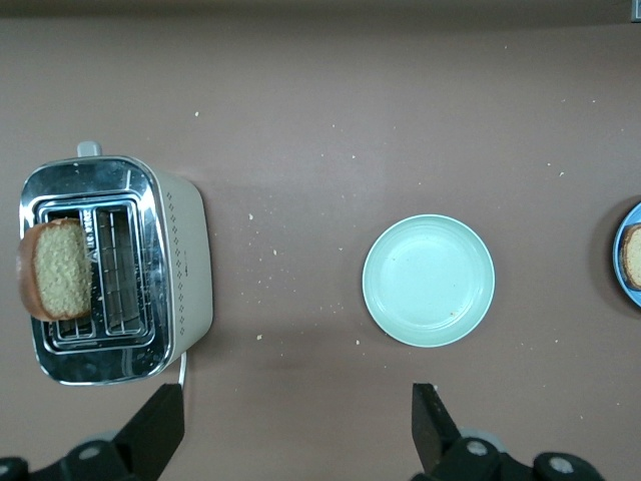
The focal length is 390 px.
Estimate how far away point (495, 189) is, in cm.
59.4
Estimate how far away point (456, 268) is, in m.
0.589
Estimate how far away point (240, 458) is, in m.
0.600
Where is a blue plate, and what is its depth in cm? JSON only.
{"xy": [428, 273], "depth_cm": 59.0}
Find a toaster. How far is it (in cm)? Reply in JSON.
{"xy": [141, 214], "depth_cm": 41.1}
